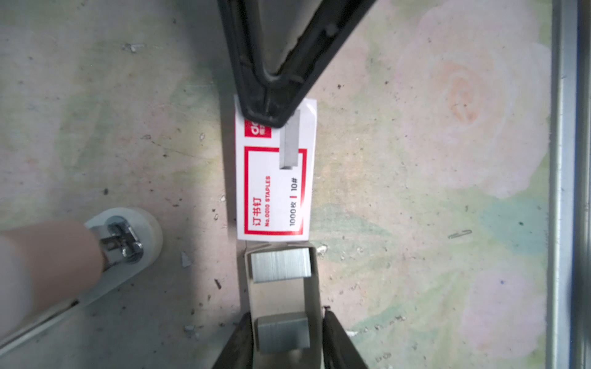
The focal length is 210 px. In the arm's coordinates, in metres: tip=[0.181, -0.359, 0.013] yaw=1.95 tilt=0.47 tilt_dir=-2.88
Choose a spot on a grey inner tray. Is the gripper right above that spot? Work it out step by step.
Grey inner tray: pixel (278, 297)
Going straight down, the gripper lands at: (286, 321)
Error right in the image ≈ -0.005 m
Error up in the image ≈ 0.013 m
Image right, in the arm's axes = (cos(yaw), sin(yaw)) = (cos(1.95), sin(1.95)) = (-0.370, 0.929)
Image up, in the arm's axes = (-sin(yaw), cos(yaw)) = (-0.929, -0.370)
Move = error right · image right + error up · image up = -0.005 · (-0.370, 0.929) + 0.013 · (-0.929, -0.370) = (-0.010, -0.009) m
New position = tip + move = (0.181, -0.359) + (-0.010, -0.009) = (0.171, -0.368) m
Distance to move = √((-0.010)² + (-0.009)²) = 0.013 m
Lined up (within 0.02 m)? 0.013 < 0.02, so yes
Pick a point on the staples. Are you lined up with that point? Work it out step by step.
Staples: pixel (281, 267)
Going straight down, the gripper lands at: (286, 321)
Error right in the image ≈ -0.003 m
Error up in the image ≈ 0.026 m
Image right, in the arm's axes = (cos(yaw), sin(yaw)) = (cos(1.95), sin(1.95)) = (-0.370, 0.929)
Image up, in the arm's axes = (-sin(yaw), cos(yaw)) = (-0.929, -0.370)
Move = error right · image right + error up · image up = -0.003 · (-0.370, 0.929) + 0.026 · (-0.929, -0.370) = (-0.023, -0.012) m
New position = tip + move = (0.181, -0.359) + (-0.023, -0.012) = (0.158, -0.371) m
Distance to move = √((-0.023)² + (-0.012)²) = 0.026 m
Lined up (within 0.02 m)? 0.026 ≥ 0.02, so no
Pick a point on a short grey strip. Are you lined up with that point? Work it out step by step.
Short grey strip: pixel (289, 140)
Going straight down, the gripper lands at: (286, 321)
Error right in the image ≈ 0.001 m
Error up in the image ≈ 0.072 m
Image right, in the arm's axes = (cos(yaw), sin(yaw)) = (cos(1.95), sin(1.95)) = (-0.370, 0.929)
Image up, in the arm's axes = (-sin(yaw), cos(yaw)) = (-0.929, -0.370)
Move = error right · image right + error up · image up = 0.001 · (-0.370, 0.929) + 0.072 · (-0.929, -0.370) = (-0.067, -0.026) m
New position = tip + move = (0.181, -0.359) + (-0.067, -0.026) = (0.114, -0.385) m
Distance to move = √((-0.067)² + (-0.026)²) = 0.072 m
Lined up (within 0.02 m)? 0.072 ≥ 0.02, so no
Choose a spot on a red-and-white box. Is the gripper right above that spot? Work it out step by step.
Red-and-white box: pixel (275, 197)
Going straight down, the gripper lands at: (286, 321)
Error right in the image ≈ -0.005 m
Error up in the image ≈ 0.052 m
Image right, in the arm's axes = (cos(yaw), sin(yaw)) = (cos(1.95), sin(1.95)) = (-0.370, 0.929)
Image up, in the arm's axes = (-sin(yaw), cos(yaw)) = (-0.929, -0.370)
Move = error right · image right + error up · image up = -0.005 · (-0.370, 0.929) + 0.052 · (-0.929, -0.370) = (-0.046, -0.024) m
New position = tip + move = (0.181, -0.359) + (-0.046, -0.024) = (0.135, -0.383) m
Distance to move = √((-0.046)² + (-0.024)²) = 0.052 m
Lined up (within 0.02 m)? 0.052 ≥ 0.02, so no
